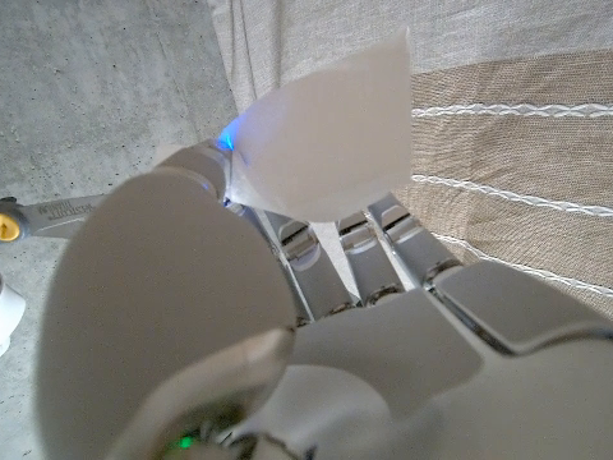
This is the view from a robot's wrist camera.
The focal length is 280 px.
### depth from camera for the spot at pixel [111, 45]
Its depth is about 646 mm.

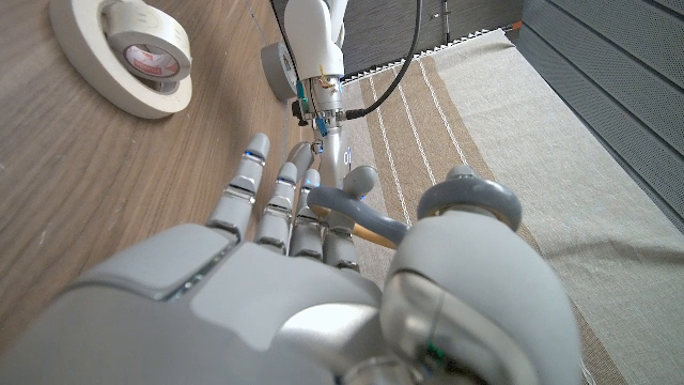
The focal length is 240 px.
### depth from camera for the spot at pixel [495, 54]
Its depth is about 921 mm.

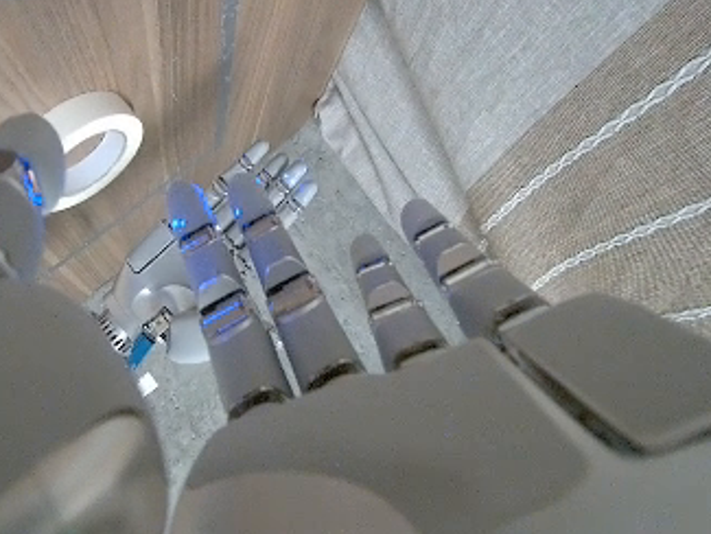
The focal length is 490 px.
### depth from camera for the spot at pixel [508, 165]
Its depth is about 671 mm.

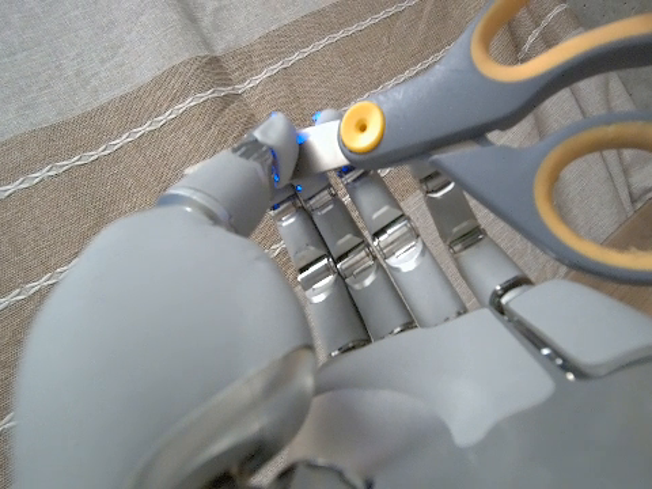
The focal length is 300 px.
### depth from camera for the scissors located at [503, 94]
Its depth is about 84 mm.

